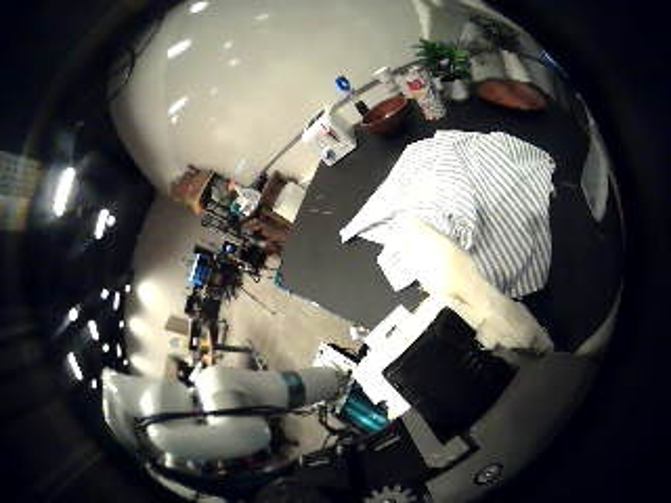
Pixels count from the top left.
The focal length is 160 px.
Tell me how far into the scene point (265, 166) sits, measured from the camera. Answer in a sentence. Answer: In camera coordinates, point (265, 166) has a depth of 1403 millimetres.
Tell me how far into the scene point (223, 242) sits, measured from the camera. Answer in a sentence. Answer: In camera coordinates, point (223, 242) has a depth of 4571 millimetres.
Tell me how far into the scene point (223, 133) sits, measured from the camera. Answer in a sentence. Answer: In camera coordinates, point (223, 133) has a depth of 1009 millimetres.
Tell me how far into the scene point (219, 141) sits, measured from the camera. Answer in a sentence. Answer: In camera coordinates, point (219, 141) has a depth of 1117 millimetres.
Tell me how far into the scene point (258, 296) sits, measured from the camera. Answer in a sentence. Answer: In camera coordinates, point (258, 296) has a depth of 2611 millimetres.
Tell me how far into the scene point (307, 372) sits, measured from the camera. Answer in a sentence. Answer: In camera coordinates, point (307, 372) has a depth of 310 millimetres.
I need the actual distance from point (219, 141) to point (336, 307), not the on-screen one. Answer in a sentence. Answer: The distance of point (219, 141) from point (336, 307) is about 1774 millimetres.
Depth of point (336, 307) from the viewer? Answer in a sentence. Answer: The camera sees point (336, 307) at a depth of 373 millimetres.
